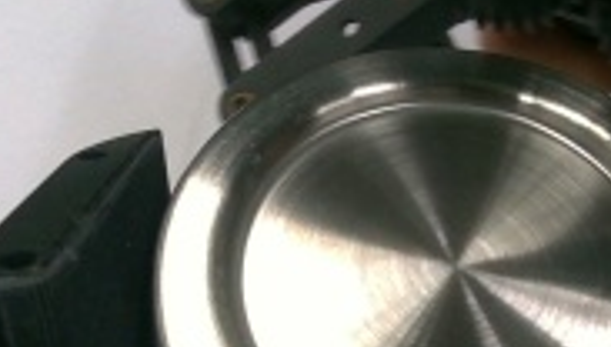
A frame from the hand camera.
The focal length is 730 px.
lid visible? Yes
